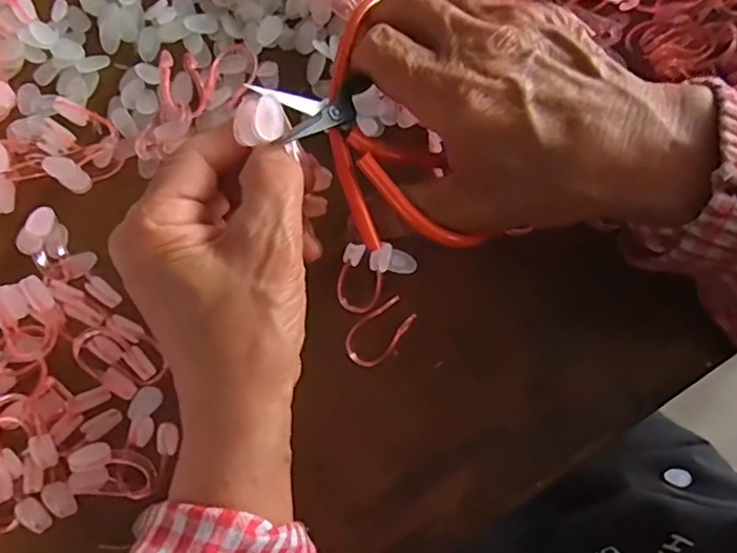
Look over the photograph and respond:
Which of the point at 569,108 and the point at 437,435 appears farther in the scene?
the point at 437,435

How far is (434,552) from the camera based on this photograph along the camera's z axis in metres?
0.277

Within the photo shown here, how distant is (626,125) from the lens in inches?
8.68

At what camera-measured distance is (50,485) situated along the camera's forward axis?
0.268 metres

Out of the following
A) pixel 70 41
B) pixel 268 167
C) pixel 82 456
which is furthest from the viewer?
pixel 70 41

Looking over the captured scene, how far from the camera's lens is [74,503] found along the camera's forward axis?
0.272 m

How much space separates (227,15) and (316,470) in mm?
239

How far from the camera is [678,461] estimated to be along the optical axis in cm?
40.8

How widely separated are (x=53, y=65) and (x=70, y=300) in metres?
0.128

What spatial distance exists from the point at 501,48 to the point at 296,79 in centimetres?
13.1

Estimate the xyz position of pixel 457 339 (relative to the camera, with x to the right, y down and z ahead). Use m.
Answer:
(0.043, 0.030, 0.290)

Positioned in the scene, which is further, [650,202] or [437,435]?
[437,435]

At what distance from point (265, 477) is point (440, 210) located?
0.122 m

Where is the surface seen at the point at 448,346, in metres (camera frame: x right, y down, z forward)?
(0.039, 0.034, 0.290)

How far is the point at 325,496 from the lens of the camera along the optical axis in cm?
27.2

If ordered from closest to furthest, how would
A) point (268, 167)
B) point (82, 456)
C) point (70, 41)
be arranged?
point (268, 167) < point (82, 456) < point (70, 41)

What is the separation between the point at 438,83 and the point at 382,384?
0.140 m

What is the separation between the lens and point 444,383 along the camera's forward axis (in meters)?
0.288

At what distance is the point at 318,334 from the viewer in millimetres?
287

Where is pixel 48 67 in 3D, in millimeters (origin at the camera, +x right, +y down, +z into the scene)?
(-168, -109, 316)

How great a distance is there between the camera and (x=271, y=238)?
0.209 metres

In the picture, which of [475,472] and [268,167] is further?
[475,472]

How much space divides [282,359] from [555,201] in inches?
4.73
